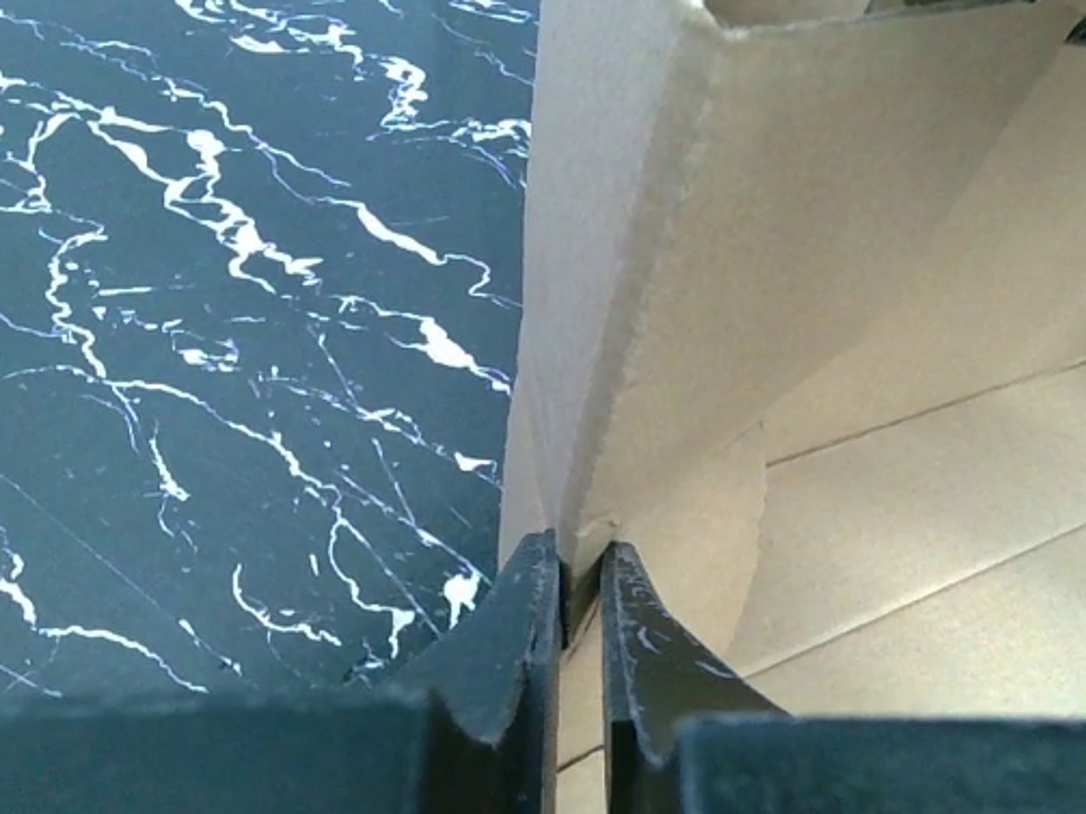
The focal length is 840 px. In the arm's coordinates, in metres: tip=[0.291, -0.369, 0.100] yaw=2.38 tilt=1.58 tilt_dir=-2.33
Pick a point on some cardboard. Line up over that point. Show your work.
Cardboard: at (894, 348)
Where the gripper would land: (588, 568)
Error right in the image ≈ 0.086 m
Error up in the image ≈ 0.093 m
Image right, in the arm's axes = (cos(yaw), sin(yaw)) = (cos(2.38), sin(2.38)) = (-0.724, 0.690)
Image up, in the arm's axes = (-sin(yaw), cos(yaw)) = (-0.690, -0.724)
Move = error right * image right + error up * image up = 0.086 * (-0.724, 0.690) + 0.093 * (-0.690, -0.724) = (-0.126, -0.008) m
New position = tip + move = (0.291, -0.369) + (-0.126, -0.008) = (0.165, -0.377) m
Distance to move = sqrt((-0.126)^2 + (-0.008)^2) = 0.126 m
Lined up to begin with (within 0.02 m)? 0.126 >= 0.02, so no
